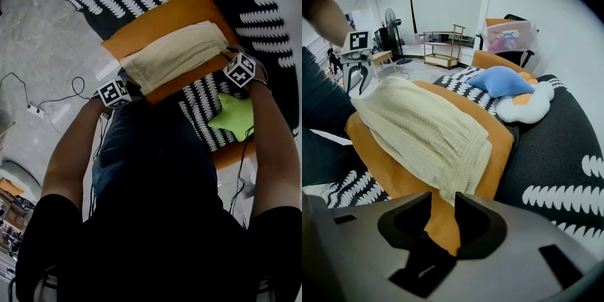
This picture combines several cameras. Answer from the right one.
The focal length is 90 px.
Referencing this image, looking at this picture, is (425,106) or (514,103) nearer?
(425,106)

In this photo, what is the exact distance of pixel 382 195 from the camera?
207 mm

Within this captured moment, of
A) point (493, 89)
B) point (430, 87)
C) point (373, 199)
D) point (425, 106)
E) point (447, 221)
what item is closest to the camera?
point (447, 221)

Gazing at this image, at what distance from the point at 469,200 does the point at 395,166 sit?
0.140 m

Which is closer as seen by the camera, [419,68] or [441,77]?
[441,77]

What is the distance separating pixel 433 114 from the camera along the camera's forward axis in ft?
0.517

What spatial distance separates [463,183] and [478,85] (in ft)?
1.792

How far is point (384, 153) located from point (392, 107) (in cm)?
10.2

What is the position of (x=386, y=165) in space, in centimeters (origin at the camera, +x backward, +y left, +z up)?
(-14.3, 12.8, -2.8)

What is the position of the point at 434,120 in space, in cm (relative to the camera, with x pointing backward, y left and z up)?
(-15.2, 3.3, 5.5)

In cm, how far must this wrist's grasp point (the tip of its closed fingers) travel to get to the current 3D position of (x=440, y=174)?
3.2

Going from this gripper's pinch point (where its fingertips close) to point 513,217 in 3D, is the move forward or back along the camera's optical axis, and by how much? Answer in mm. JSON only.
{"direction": "back", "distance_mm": 62}

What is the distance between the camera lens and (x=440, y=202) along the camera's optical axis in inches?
5.46

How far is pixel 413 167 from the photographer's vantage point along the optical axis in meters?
0.137

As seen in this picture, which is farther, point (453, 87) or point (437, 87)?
point (453, 87)

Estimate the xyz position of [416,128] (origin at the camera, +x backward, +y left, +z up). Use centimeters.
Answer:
(-14.7, 6.6, 4.1)

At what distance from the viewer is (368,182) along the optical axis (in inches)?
8.45

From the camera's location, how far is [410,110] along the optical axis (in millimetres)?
154

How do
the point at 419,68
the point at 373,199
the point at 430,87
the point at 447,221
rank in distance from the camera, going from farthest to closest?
the point at 419,68, the point at 430,87, the point at 373,199, the point at 447,221

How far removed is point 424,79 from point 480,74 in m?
1.132

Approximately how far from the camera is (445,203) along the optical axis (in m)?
0.139

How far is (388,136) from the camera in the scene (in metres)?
0.142

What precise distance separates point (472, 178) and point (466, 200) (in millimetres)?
66

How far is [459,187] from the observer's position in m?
0.134

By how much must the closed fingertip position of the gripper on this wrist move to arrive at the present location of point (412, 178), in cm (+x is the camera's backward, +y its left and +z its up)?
(-3.4, 5.3, 0.3)

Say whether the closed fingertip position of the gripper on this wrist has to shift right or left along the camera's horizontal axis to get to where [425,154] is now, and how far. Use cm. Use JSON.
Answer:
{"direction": "left", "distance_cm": 2.8}

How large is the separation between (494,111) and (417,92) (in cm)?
35.9
